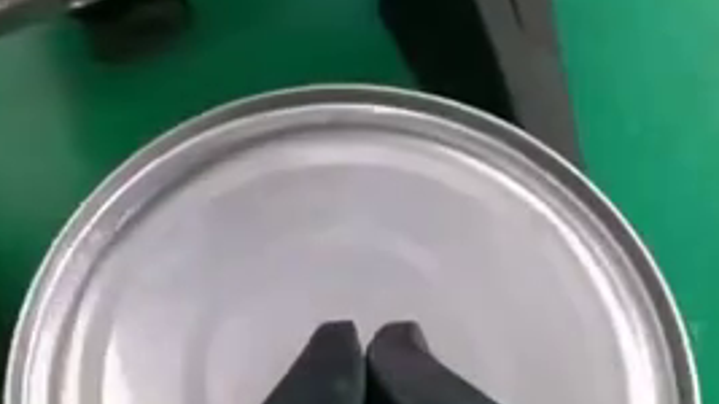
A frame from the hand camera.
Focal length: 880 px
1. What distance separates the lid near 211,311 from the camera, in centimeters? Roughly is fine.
12 cm.
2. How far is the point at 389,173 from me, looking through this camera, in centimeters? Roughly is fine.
12 cm.
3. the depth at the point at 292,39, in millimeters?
177 mm.
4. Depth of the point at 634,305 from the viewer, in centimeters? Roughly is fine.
11 cm.
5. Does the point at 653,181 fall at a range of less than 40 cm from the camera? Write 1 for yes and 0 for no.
1
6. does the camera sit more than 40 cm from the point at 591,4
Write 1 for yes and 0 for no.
0
